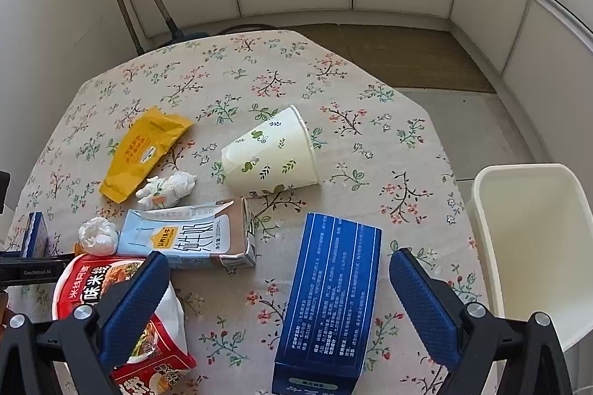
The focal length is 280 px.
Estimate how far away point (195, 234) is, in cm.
21.5
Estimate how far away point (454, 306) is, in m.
0.07
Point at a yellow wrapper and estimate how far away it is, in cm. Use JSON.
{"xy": [143, 150], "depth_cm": 29.5}
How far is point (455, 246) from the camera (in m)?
0.20
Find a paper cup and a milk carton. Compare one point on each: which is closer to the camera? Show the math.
Paper cup: at (272, 155), depth: about 23.5 cm
Milk carton: at (192, 239), depth: about 21.1 cm
Comparison: 21.1 < 23.5
Closer: milk carton
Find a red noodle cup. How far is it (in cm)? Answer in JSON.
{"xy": [87, 282], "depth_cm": 15.1}
